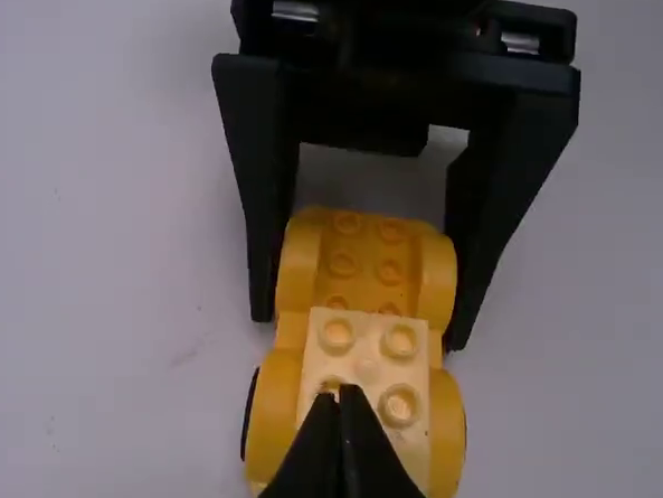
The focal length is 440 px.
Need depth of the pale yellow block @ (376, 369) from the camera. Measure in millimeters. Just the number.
109
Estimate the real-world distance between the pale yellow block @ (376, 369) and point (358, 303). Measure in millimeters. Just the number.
32
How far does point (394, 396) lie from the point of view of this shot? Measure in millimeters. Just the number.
107
